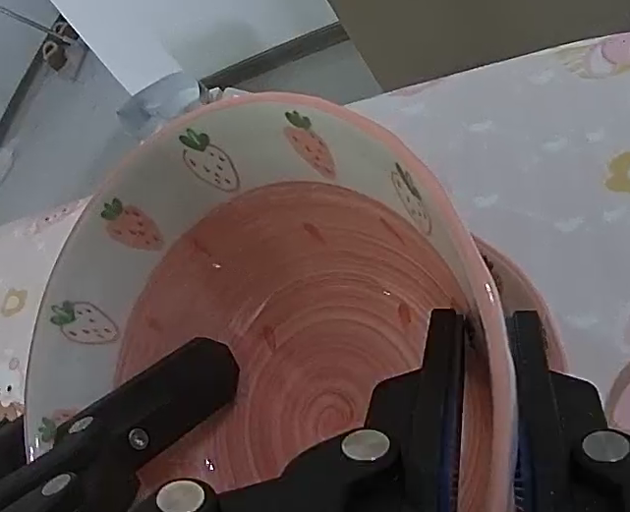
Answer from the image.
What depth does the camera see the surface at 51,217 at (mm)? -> 441 millimeters
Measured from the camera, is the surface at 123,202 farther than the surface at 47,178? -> no
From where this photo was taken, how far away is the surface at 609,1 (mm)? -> 895 millimeters
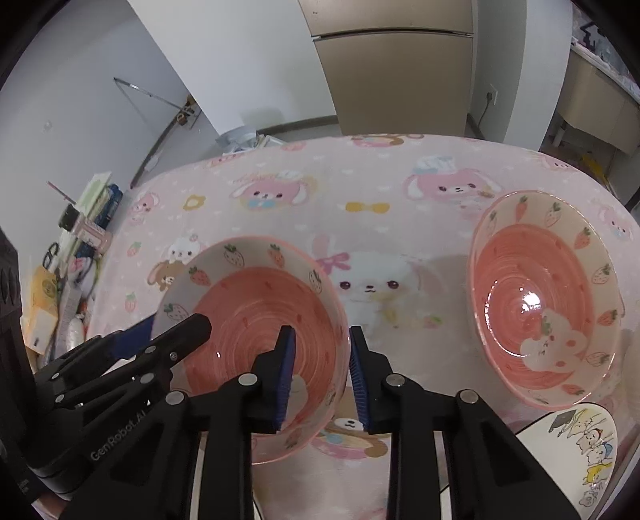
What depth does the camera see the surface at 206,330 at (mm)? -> 137 millimeters
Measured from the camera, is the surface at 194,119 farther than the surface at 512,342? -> yes
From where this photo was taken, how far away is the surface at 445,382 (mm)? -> 131 millimeters
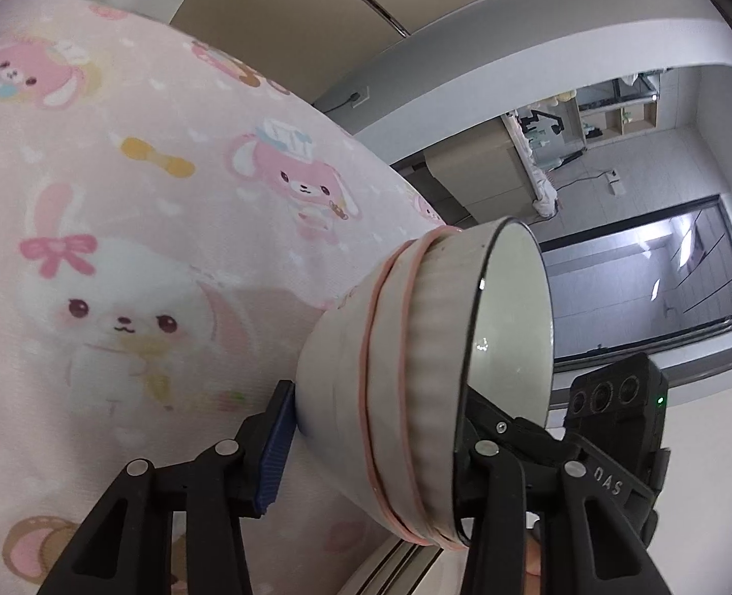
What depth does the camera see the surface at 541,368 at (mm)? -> 150 millimeters
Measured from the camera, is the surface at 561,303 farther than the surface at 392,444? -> yes
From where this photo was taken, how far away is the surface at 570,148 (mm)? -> 1539 millimeters
